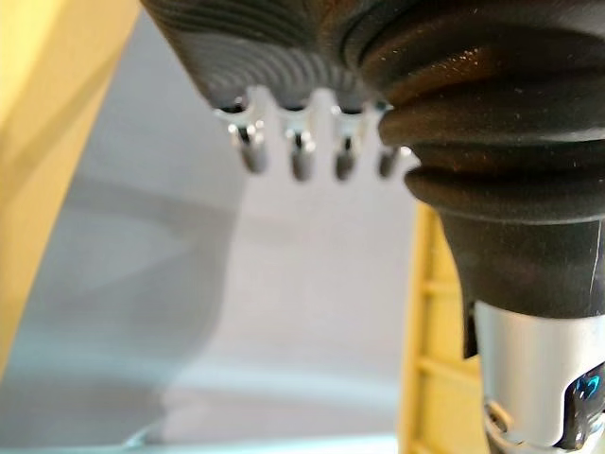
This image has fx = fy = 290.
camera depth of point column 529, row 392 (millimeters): 97
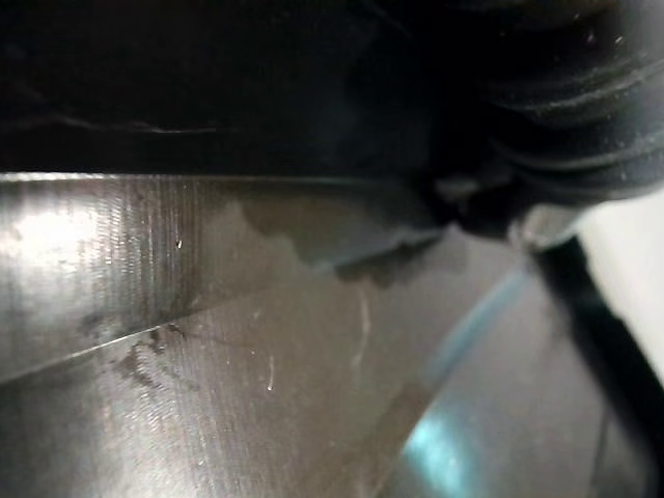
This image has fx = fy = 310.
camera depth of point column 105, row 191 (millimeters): 45
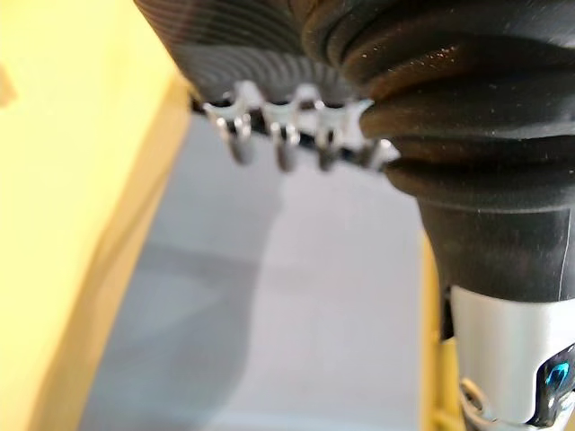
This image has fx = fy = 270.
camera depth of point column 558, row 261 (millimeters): 63
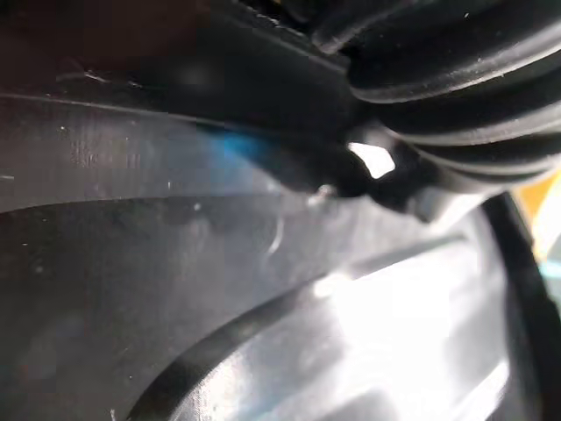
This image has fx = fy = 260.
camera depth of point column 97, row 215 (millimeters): 66
